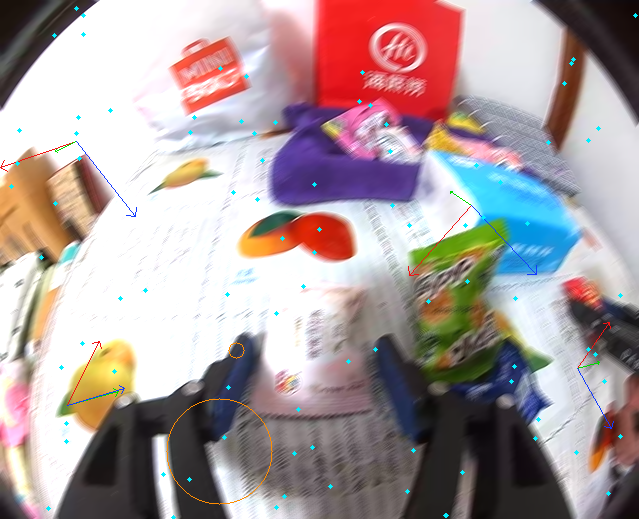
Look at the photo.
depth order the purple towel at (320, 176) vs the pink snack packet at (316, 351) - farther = purple towel
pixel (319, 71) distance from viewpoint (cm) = 27.4
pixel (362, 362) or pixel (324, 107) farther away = pixel (324, 107)
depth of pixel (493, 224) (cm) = 9.1
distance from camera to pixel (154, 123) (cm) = 25.1
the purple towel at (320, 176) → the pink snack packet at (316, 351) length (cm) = 13.7
